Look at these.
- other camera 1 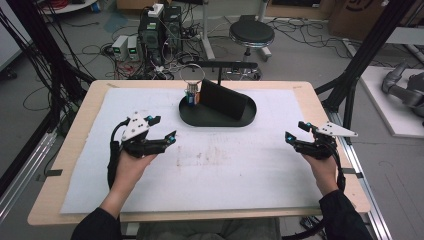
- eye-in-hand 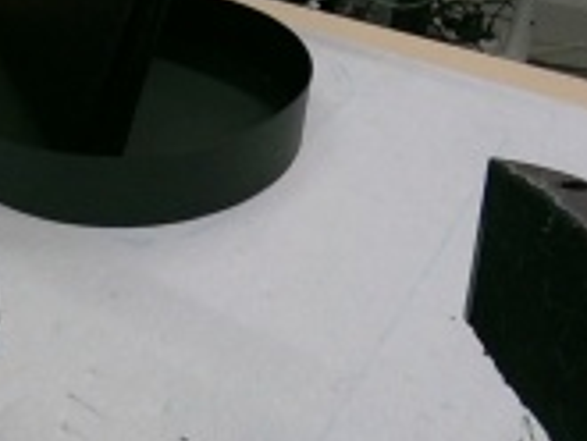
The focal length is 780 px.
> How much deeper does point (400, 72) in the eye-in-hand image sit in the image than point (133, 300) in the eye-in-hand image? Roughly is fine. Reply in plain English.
That's about 15 centimetres.
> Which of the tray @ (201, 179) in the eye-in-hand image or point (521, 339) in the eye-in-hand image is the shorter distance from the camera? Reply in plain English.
Point (521, 339) in the eye-in-hand image is closer.
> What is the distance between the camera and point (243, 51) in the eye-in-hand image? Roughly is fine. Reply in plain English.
It's about 37 centimetres away.
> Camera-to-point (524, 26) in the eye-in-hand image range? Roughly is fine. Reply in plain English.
It's roughly 180 centimetres from the lens.
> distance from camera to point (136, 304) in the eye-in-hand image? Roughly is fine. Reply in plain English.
24 centimetres.
